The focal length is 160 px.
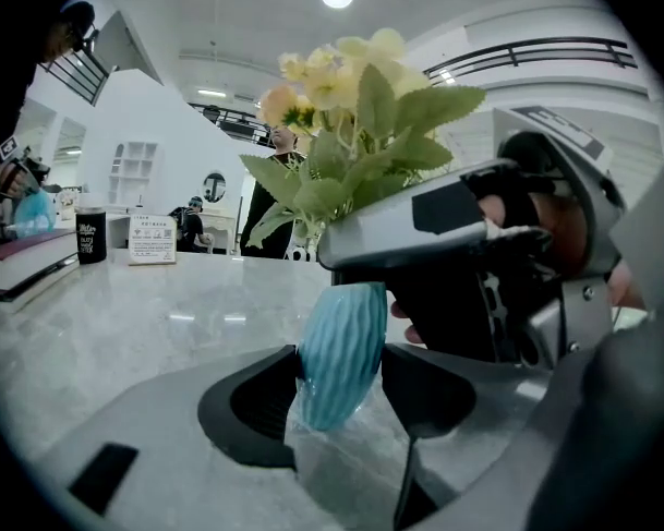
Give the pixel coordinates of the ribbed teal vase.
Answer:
(345, 329)

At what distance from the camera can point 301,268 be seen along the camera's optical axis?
53.8cm

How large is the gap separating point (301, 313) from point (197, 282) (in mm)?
220

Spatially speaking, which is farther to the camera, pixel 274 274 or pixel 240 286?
pixel 274 274

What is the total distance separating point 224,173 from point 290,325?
3599 millimetres

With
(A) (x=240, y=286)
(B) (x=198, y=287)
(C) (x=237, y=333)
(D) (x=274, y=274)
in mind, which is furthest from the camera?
(D) (x=274, y=274)

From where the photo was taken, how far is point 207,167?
2.39 meters

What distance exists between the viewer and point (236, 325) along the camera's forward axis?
7.93 inches

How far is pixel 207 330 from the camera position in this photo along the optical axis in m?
0.17

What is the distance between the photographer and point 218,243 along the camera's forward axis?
2.66 meters

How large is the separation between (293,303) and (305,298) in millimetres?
39

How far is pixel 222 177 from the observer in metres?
2.61

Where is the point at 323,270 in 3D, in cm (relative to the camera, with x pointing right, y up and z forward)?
(-3.0, -1.9, 57.0)

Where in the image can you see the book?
(29, 262)

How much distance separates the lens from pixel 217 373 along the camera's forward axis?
12.5 centimetres

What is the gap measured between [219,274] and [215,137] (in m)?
3.67

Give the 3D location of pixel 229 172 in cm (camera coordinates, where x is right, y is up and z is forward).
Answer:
(-198.4, 177.5, 265.6)

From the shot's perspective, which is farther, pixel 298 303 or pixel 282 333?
pixel 298 303

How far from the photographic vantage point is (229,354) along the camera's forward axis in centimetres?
15.2
